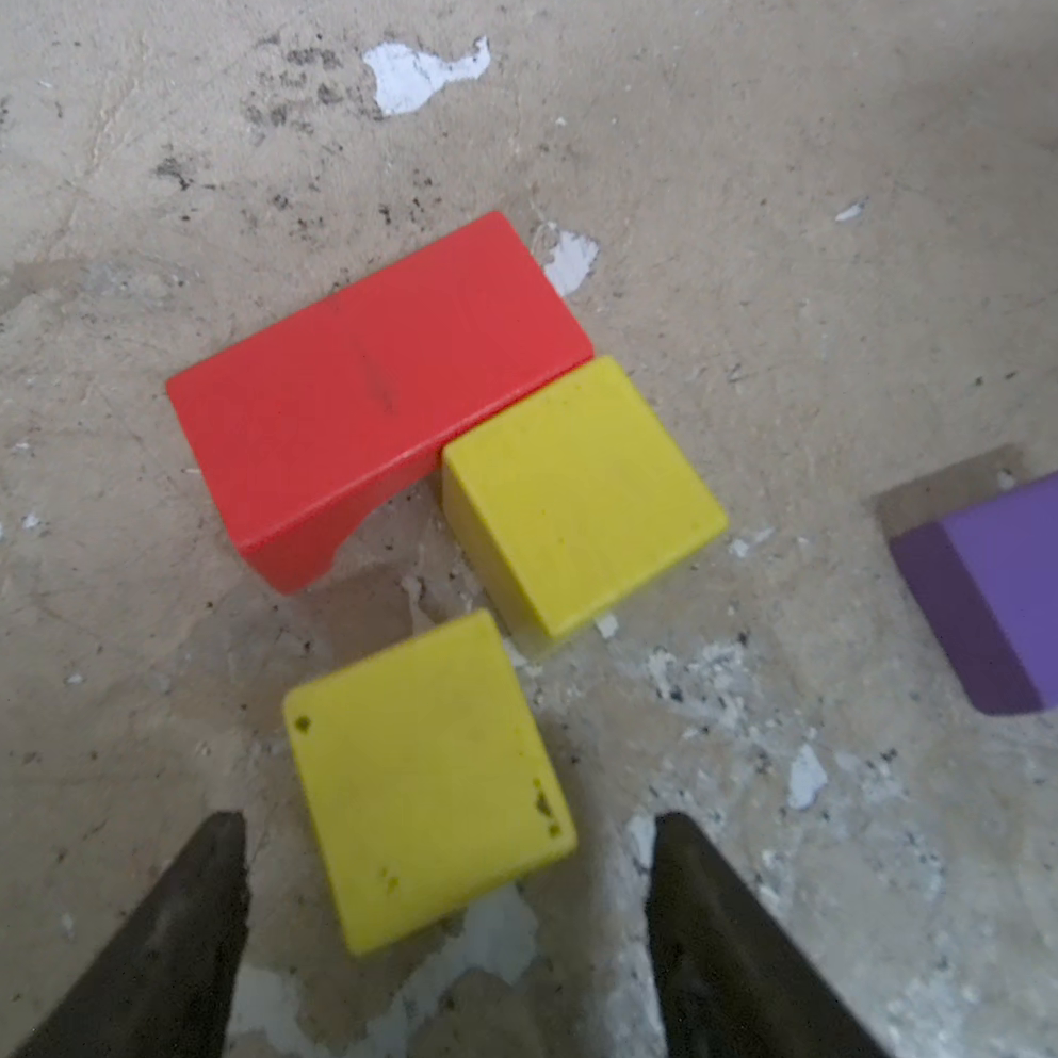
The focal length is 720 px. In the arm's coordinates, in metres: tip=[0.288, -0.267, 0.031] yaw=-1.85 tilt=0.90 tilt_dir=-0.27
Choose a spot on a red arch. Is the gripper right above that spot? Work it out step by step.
Red arch: at (380, 386)
Spot straight below the gripper: (441, 864)
Gap right in the image ≈ -0.009 m
Gap up in the image ≈ 0.060 m
Image right, in the arm's axes = (cos(yaw), sin(yaw)) = (cos(-1.85), sin(-1.85)) = (-0.276, -0.961)
Image up, in the arm's axes = (-sin(yaw), cos(yaw)) = (0.961, -0.276)
Move = gap right × image right + gap up × image up = -0.009 × (-0.276, -0.961) + 0.060 × (0.961, -0.276) = (0.060, -0.008) m
Target = tip + move = (0.288, -0.267) + (0.060, -0.008) = (0.348, -0.275) m
Distance to move = √(0.060² + (-0.008)²) = 0.061 m
Lined up (within 0.02 m)? 0.061 ≥ 0.02, so no
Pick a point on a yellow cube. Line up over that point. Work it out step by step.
Yellow cube: at (581, 494)
Spot straight below the gripper: (441, 864)
Gap right in the image ≈ 0.020 m
Gap up in the image ≈ 0.043 m
Image right, in the arm's axes = (cos(yaw), sin(yaw)) = (cos(-1.85), sin(-1.85)) = (-0.276, -0.961)
Image up, in the arm's axes = (-sin(yaw), cos(yaw)) = (0.961, -0.276)
Move = gap right × image right + gap up × image up = 0.020 × (-0.276, -0.961) + 0.043 × (0.961, -0.276) = (0.036, -0.031) m
Target = tip + move = (0.288, -0.267) + (0.036, -0.031) = (0.324, -0.298) m
Distance to move = √(0.036² + (-0.031)²) = 0.048 m
Lined up to begin with (within 0.02 m)? 0.048 ≥ 0.02, so no
